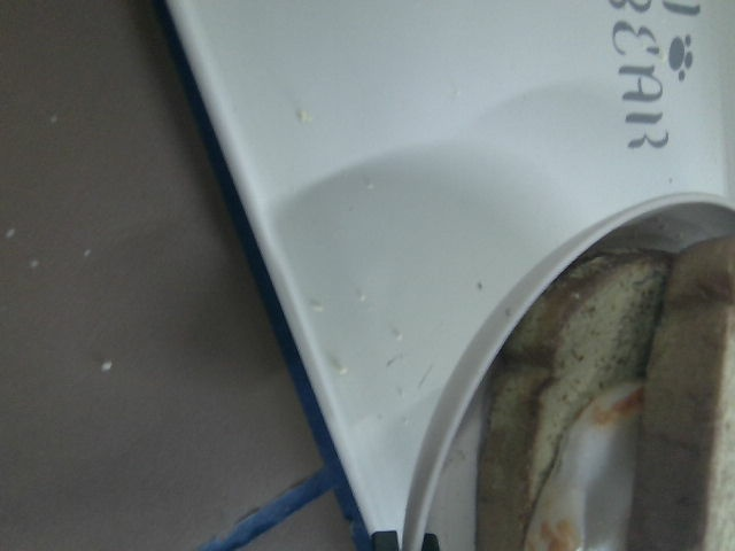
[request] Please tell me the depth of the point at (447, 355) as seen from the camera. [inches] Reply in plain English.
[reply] About 9 inches.
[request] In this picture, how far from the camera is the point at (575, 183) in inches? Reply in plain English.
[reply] 10 inches or so.
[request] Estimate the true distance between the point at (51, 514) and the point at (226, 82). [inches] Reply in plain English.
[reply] I'd say 6 inches.
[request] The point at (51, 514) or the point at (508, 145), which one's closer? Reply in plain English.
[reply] Should be the point at (51, 514).
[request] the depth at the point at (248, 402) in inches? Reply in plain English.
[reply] About 7 inches from the camera.
